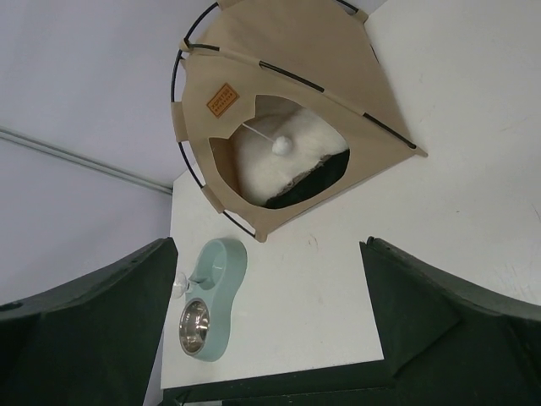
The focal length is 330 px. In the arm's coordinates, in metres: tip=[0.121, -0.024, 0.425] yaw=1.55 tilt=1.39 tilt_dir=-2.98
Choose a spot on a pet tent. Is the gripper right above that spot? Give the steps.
Pet tent: pixel (287, 76)
Spot straight below the gripper: (497, 318)
Error right in the image ~ -0.136 m
Error up in the image ~ 0.334 m
Image right, in the arm's axes = (cos(yaw), sin(yaw)) = (cos(1.55), sin(1.55)) = (0.021, 1.000)
Image up, in the arm's axes = (-sin(yaw), cos(yaw)) = (-1.000, 0.021)
Move = error right * image right + error up * image up = -0.136 * (0.021, 1.000) + 0.334 * (-1.000, 0.021) = (-0.337, -0.129) m
Target = tip + move = (0.121, -0.024) + (-0.337, -0.129) = (-0.216, -0.153) m
Length of the move = sqrt((-0.337)**2 + (-0.129)**2) = 0.361 m
Lined up (within 0.02 m)? 0.361 >= 0.02, so no
